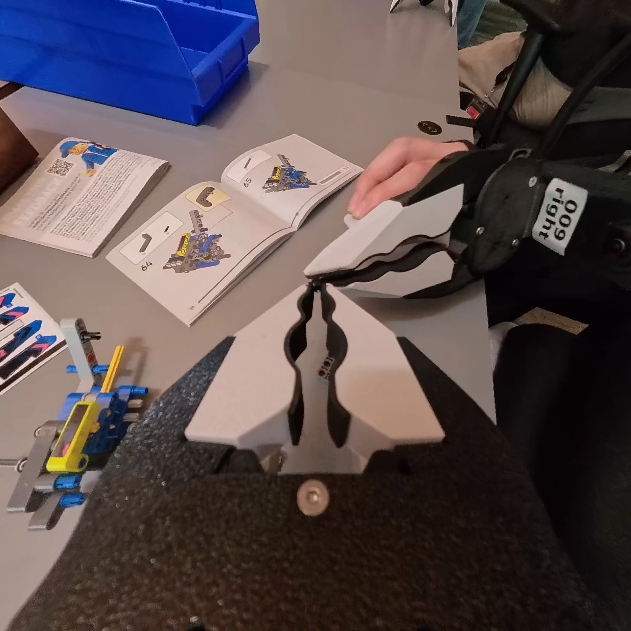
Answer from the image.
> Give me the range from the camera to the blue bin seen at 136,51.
267mm
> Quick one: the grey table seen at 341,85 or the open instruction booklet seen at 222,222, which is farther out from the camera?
the grey table
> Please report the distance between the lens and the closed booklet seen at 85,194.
252mm
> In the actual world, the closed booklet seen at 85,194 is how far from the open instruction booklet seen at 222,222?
137mm
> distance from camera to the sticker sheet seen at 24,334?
192mm
